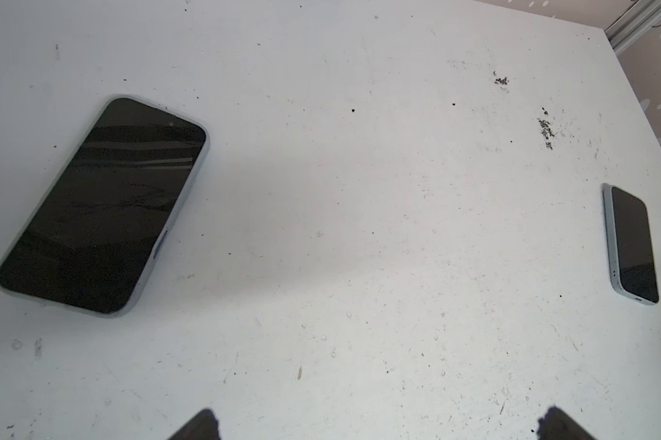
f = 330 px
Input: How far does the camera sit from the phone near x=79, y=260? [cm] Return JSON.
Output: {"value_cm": 20.9}
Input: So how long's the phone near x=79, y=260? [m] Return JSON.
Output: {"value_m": 0.145}
